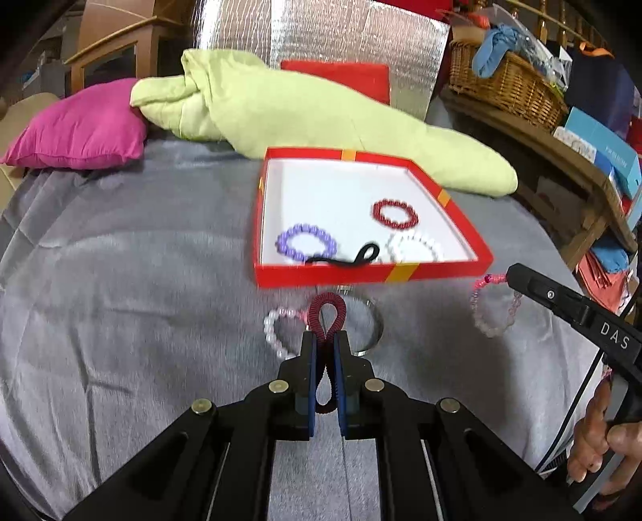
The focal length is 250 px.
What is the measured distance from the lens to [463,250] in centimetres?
28.1

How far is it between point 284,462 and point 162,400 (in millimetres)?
93

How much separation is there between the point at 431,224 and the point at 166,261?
325 mm

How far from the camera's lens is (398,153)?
40.4 centimetres

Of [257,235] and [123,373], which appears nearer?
[123,373]

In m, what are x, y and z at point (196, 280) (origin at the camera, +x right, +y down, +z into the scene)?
(-0.113, 0.005, 0.205)

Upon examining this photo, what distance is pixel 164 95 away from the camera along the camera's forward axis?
28.7cm

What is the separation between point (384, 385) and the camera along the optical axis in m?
0.076

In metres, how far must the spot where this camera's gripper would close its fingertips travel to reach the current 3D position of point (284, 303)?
0.081

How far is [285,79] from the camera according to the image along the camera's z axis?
331mm

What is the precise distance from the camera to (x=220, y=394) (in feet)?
0.469

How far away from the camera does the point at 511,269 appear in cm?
13.5

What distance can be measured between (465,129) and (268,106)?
1018 mm

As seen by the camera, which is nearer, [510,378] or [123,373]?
[123,373]

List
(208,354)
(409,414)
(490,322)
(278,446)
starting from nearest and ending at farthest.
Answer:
(409,414) < (278,446) < (208,354) < (490,322)

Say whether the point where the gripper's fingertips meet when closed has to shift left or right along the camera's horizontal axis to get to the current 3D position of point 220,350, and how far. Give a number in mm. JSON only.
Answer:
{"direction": "left", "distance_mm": 73}

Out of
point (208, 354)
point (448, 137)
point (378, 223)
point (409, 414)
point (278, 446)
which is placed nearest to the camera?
point (409, 414)

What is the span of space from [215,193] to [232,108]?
0.518ft

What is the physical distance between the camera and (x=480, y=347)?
19.1 cm

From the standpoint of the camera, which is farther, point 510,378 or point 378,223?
point 378,223

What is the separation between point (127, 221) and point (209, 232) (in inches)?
5.37

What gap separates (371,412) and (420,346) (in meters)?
0.137

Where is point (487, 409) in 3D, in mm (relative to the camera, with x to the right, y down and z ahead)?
(142, 115, 151)

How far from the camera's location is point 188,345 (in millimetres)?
161

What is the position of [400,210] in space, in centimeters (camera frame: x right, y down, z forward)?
(10.8, -8.7, 31.4)

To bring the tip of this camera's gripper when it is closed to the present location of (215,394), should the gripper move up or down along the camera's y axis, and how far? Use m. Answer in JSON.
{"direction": "down", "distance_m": 0.047}

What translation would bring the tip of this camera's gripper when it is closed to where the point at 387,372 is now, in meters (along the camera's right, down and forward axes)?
(0.050, 0.039, 0.040)
